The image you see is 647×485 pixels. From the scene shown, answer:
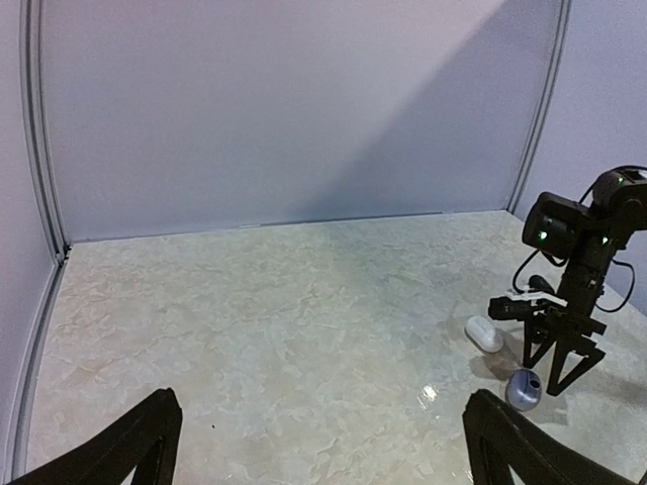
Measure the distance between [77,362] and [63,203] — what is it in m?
0.326

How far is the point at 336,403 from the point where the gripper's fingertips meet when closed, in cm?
28.7

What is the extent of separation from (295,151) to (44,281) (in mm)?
515

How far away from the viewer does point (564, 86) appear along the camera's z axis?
2.454 feet

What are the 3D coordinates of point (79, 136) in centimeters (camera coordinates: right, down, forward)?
(-40.2, -16.8, 46.1)

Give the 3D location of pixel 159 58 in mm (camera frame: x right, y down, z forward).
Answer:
(-255, -284, 453)

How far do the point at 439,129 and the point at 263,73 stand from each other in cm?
41.8

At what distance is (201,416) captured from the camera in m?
0.308

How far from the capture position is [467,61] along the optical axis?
0.660 metres

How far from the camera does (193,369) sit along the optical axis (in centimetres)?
35.7

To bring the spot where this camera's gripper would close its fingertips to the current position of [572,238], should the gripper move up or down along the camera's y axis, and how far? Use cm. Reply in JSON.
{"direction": "up", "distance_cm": 5.1}

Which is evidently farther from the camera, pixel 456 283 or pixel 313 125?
pixel 313 125

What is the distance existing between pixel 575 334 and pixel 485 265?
35.9cm

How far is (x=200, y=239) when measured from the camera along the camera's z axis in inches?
23.11

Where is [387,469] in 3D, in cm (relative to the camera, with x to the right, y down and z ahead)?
(6.6, 22.9, 28.3)

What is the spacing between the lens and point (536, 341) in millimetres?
399

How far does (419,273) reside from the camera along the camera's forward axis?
23.35 inches

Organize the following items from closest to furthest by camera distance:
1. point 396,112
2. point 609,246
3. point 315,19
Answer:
point 609,246 → point 315,19 → point 396,112

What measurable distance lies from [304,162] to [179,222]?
0.265 metres

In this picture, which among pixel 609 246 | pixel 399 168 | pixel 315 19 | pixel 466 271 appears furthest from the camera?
pixel 399 168

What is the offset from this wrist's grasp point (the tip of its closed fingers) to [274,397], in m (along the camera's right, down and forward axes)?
(-0.050, 0.121, 0.252)

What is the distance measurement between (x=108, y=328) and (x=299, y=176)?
436 millimetres

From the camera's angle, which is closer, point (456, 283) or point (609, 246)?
point (609, 246)

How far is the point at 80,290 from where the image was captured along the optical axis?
423 mm

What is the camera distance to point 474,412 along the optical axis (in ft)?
0.283

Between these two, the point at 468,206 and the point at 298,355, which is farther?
the point at 468,206

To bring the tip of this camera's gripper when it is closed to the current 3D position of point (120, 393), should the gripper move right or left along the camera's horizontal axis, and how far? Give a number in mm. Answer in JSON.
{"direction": "left", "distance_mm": 218}
